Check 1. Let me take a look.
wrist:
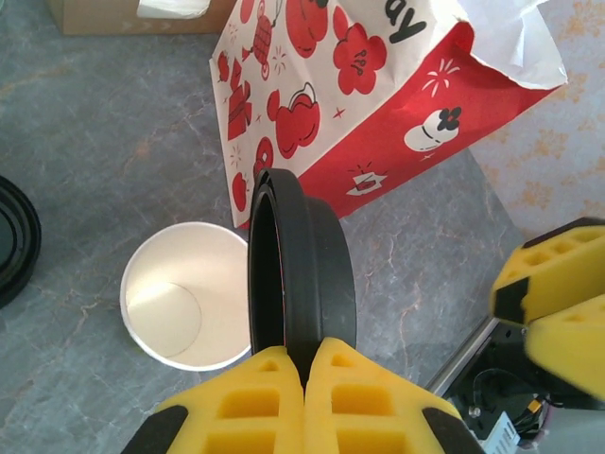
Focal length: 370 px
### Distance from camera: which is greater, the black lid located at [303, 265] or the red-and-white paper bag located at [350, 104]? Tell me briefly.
The red-and-white paper bag sits farther back.

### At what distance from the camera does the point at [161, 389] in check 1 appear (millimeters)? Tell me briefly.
The point at [161, 389] in check 1 sits about 286 millimeters away.

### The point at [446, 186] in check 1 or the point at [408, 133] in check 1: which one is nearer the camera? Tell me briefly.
The point at [408, 133] in check 1, I think.

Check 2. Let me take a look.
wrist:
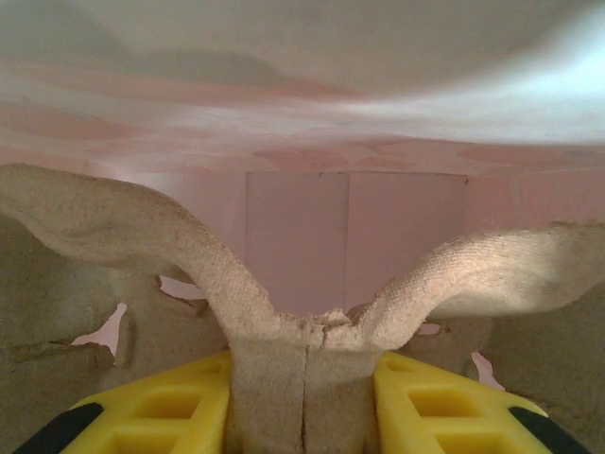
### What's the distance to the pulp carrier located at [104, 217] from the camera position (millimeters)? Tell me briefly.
About 67 millimeters.

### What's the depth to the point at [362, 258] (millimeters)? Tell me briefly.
It's 235 millimeters away.

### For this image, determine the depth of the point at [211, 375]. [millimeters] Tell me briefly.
I'd estimate 75 millimeters.

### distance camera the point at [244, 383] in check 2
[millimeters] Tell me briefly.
The camera is 64 millimeters from the point at [244, 383] in check 2.

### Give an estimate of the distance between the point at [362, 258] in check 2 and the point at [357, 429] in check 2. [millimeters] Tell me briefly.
175 millimeters

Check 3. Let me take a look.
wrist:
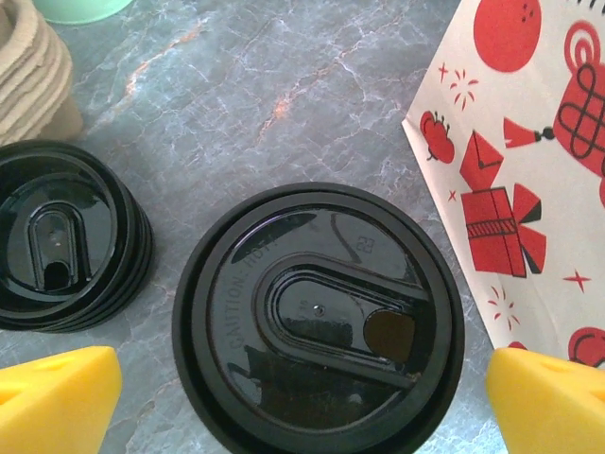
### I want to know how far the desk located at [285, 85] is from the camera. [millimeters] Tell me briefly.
The camera is 275 millimeters from the desk located at [285, 85].

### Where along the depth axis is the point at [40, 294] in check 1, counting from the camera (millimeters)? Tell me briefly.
That's 268 millimeters.

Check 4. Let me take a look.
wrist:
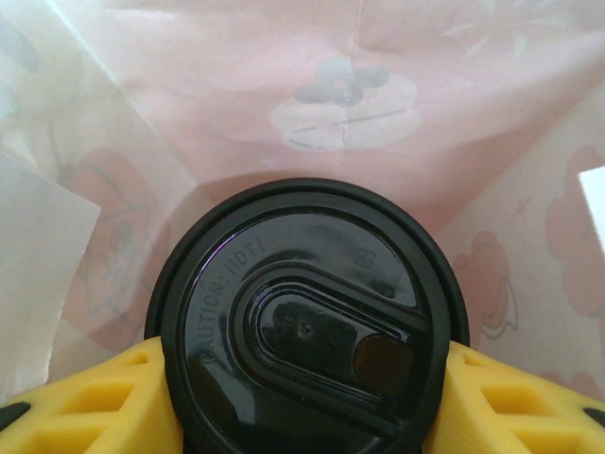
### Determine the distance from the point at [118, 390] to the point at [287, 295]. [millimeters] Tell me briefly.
Looks like 40 millimeters.

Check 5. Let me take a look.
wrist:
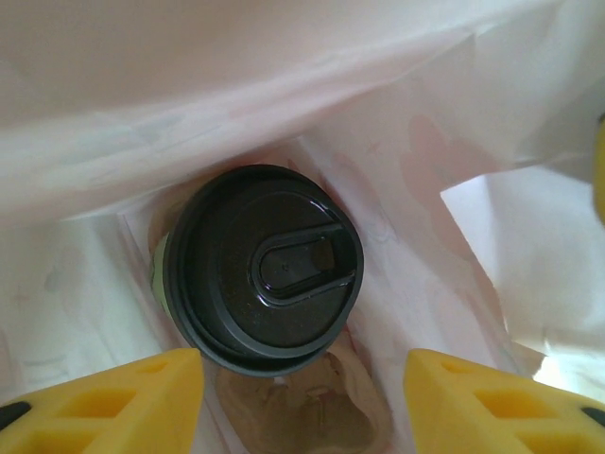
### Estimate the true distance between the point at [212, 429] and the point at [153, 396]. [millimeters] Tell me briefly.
Around 254 millimeters.

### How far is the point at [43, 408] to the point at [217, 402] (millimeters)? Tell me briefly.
They're about 245 millimeters apart.

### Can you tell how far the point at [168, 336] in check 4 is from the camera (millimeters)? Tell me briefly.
I'd estimate 87 millimeters.

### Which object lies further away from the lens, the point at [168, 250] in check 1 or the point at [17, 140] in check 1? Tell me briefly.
I'd go with the point at [17, 140] in check 1.

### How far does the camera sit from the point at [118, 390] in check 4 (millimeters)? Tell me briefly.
Its depth is about 71 millimeters.

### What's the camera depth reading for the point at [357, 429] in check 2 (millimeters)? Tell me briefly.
64 millimeters or so.

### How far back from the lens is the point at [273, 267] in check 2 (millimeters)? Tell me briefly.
Somewhere near 237 millimeters.

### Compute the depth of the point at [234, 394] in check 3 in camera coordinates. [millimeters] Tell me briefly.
Approximately 102 millimeters.

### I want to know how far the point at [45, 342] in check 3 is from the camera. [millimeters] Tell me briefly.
Maybe 213 millimeters.

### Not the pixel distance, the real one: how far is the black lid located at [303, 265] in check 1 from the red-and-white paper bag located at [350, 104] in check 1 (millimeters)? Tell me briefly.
The distance is about 165 millimeters.

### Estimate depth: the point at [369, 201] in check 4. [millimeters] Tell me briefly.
Maybe 93 millimeters.

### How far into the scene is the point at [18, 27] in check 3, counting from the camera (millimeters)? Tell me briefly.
178 millimeters from the camera.

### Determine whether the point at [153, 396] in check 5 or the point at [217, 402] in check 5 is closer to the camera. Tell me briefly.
The point at [153, 396] in check 5 is in front.

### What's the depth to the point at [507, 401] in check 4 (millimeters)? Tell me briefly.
The point at [507, 401] in check 4 sits about 71 millimeters away.

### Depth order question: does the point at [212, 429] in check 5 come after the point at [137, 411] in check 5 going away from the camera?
Yes.

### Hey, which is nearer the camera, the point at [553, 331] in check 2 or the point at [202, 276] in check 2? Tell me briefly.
That's the point at [202, 276] in check 2.

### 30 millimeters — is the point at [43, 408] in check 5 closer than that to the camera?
No.

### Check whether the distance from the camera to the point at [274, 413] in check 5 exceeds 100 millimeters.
Yes.

